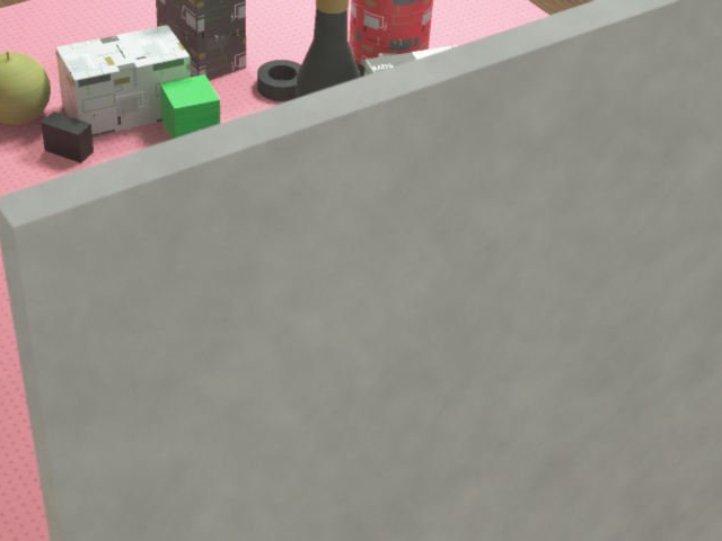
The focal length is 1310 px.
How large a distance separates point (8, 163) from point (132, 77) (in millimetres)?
153

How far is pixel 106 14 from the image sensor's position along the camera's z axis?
1548 millimetres

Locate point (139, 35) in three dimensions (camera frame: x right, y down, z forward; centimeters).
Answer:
(-23.4, -24.8, 137.7)

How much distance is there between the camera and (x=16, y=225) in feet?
1.571

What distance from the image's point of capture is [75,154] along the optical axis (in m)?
1.323

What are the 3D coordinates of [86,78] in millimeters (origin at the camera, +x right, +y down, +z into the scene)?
(-276, -193, 1313)

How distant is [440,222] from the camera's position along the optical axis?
0.625 metres

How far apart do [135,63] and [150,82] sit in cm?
2.6

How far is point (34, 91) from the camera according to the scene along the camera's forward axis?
4.374ft

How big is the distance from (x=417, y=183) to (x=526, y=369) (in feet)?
0.642

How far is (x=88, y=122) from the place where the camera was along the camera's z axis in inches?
53.03

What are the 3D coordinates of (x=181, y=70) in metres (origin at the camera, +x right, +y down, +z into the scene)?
(-0.187, -0.208, 1.359)

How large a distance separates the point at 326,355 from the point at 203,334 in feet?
0.268

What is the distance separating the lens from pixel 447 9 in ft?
5.238

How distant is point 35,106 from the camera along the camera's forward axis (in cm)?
134.1

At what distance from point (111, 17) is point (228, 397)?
102.6 centimetres

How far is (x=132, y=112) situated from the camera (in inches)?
53.70
